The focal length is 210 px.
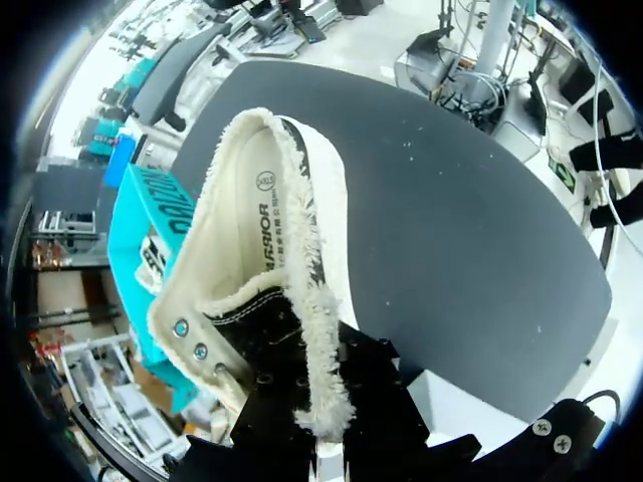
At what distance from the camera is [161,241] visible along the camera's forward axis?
1.455ft

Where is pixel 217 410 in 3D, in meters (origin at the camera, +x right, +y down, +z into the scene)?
(-0.832, 1.237, 1.083)

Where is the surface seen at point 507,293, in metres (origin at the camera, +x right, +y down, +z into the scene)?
(0.274, 0.072, 0.230)

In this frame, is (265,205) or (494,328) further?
(494,328)

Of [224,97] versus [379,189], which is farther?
[224,97]

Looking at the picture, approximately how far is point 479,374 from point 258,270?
371 millimetres

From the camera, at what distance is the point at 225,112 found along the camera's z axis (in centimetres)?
40.8

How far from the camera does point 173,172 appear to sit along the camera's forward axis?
46.9cm

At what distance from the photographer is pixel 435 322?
269mm

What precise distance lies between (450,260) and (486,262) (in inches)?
2.39

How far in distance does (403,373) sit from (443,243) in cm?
21.0

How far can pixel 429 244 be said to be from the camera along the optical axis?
274mm

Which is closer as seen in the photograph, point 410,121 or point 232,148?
point 232,148

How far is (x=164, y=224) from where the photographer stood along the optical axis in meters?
0.26

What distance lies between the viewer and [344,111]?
31.3cm

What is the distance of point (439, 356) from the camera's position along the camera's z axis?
0.864 feet

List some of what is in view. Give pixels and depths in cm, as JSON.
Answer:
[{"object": "shoe", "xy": [266, 241], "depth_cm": 12.1}]

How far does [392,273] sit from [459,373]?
0.690 ft
